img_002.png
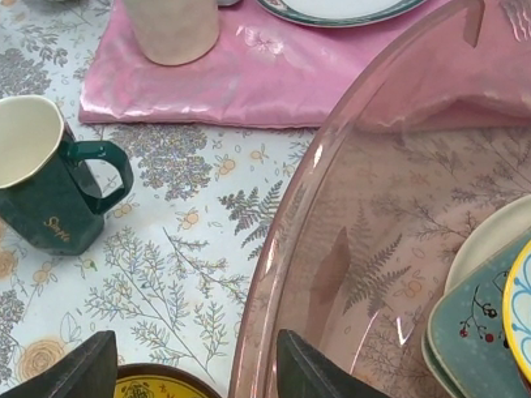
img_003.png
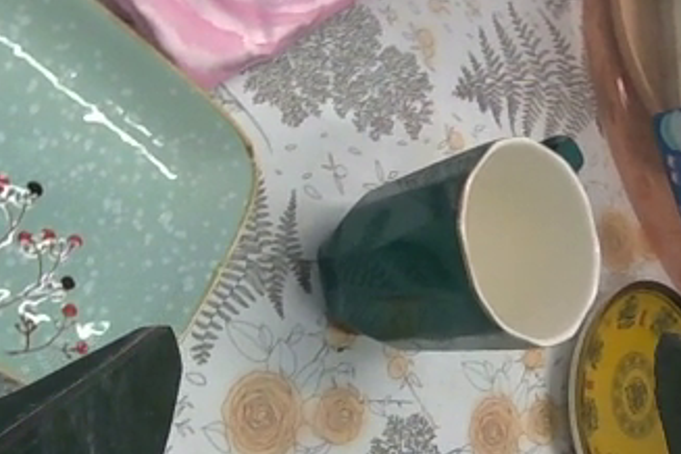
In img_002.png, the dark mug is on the left.
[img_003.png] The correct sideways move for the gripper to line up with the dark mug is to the right.
